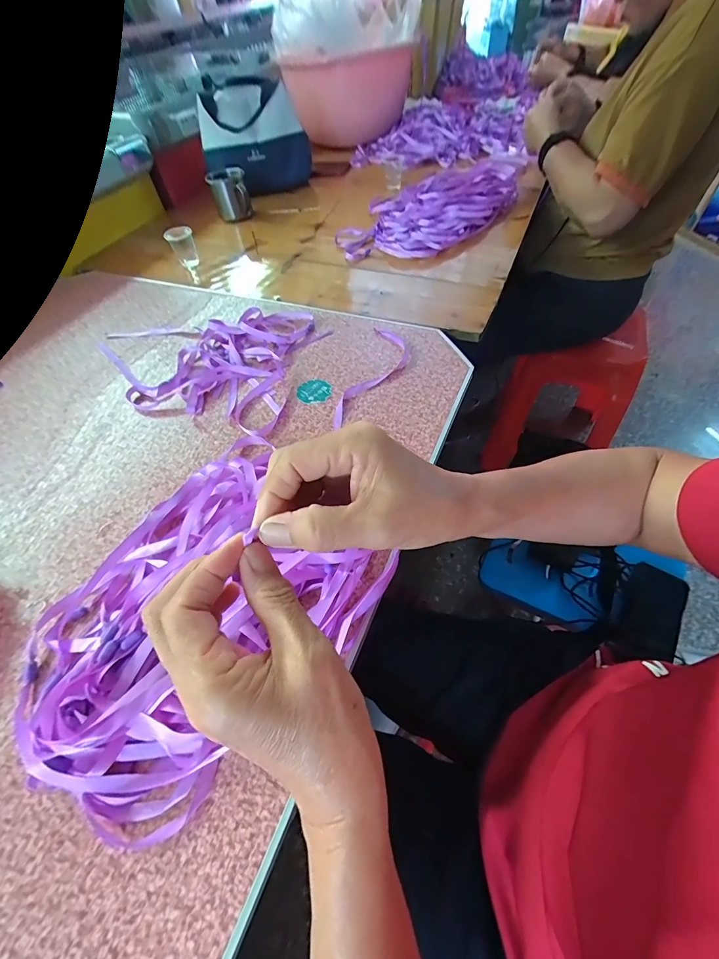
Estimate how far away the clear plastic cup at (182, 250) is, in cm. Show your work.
Endpoints: (171, 227), (198, 266)
True size ≈ 9.3 cm
Apparent size = √((198 - 171)² + (266 - 227)²) = 47 px
Focal length ≈ 370 px
Depth = focal length · true size / apparent size = 370 · 9.3 / 47 = 73.2 cm
